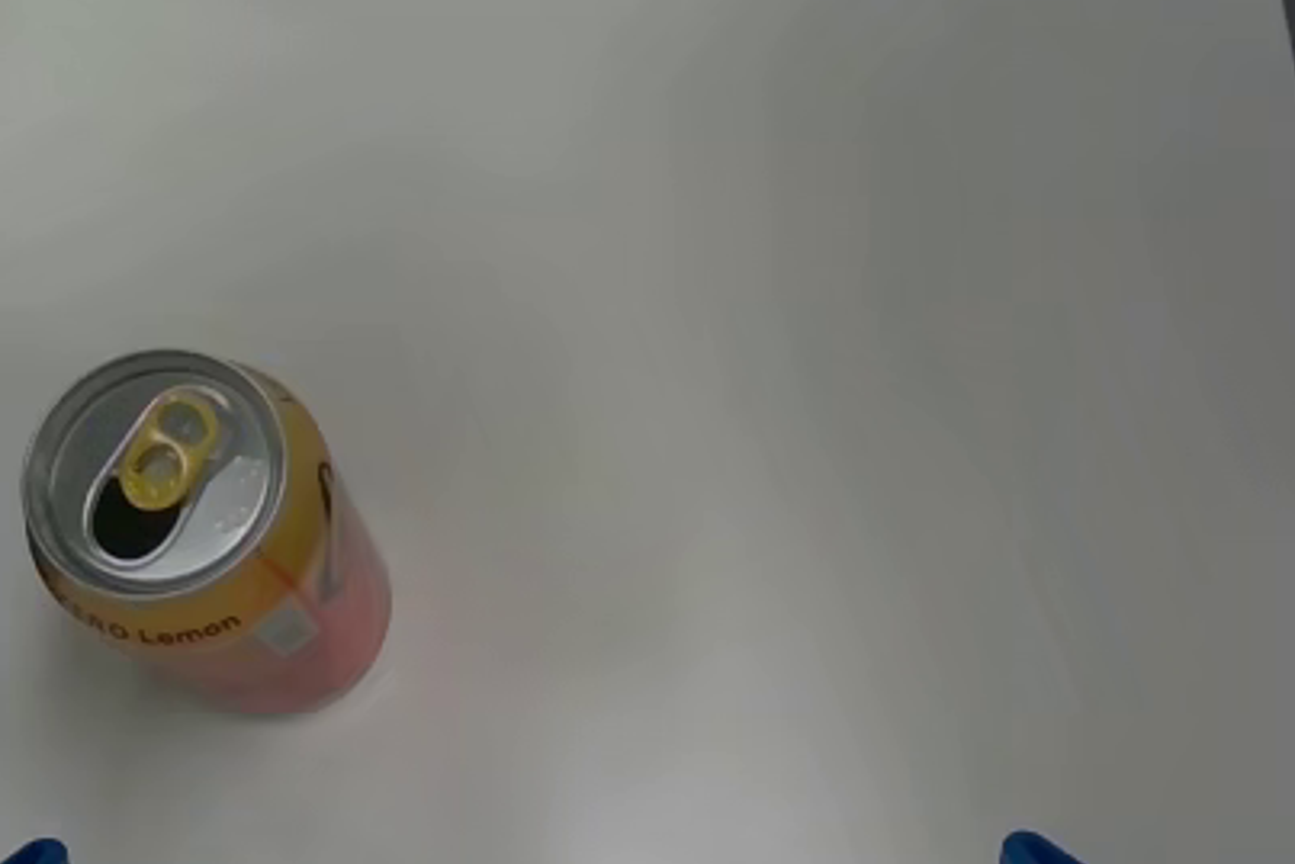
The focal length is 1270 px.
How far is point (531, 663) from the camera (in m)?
0.36
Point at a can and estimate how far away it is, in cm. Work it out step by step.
Pixel: (220, 531)
Edges: (63, 606), (335, 477)
Apparent size = sqrt((335 - 63)^2 + (606 - 477)^2) = 301 px
Physical size: about 6.1 cm
Depth = focal length * physical size / apparent size = 1270 * 6.1 / 301 = 25.7 cm
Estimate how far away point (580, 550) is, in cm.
37.5
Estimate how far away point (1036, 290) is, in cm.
40.0
